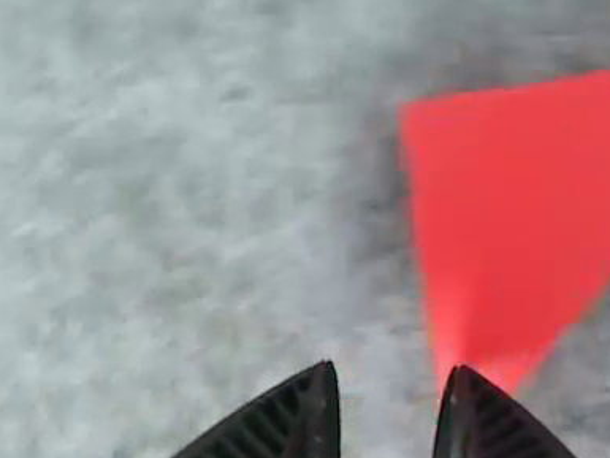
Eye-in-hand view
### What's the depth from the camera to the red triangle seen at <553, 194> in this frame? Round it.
13 cm.

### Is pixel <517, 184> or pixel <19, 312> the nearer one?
Pixel <517, 184>.

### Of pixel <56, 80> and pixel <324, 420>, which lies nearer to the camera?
Pixel <324, 420>.

